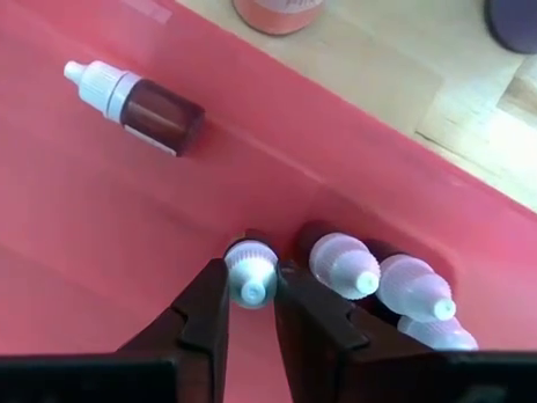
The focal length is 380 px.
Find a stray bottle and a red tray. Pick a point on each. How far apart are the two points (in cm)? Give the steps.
Stray bottle: pixel (156, 115), depth ≈ 12.4 cm
Red tray: pixel (32, 229), depth ≈ 14.5 cm
Offset across the image ≈ 6.5 cm
Depth offset = 14.5 - 12.4 = 2.1 cm
Total distance = √(offset across the image² + depth offset²) = √(6.5² + 2.1²) = 6.8 cm
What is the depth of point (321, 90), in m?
0.139
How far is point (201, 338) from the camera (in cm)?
6.3
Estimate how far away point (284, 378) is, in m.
0.157
